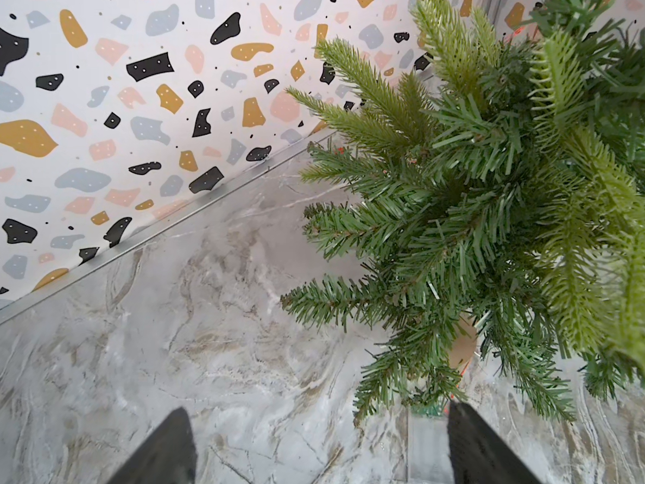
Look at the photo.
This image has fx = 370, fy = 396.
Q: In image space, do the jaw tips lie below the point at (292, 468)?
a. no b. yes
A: a.
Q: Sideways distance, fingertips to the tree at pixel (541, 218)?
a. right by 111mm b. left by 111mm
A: a.
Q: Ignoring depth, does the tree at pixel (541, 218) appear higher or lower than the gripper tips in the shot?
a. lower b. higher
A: b.
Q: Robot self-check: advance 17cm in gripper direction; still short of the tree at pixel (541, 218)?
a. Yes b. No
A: b.
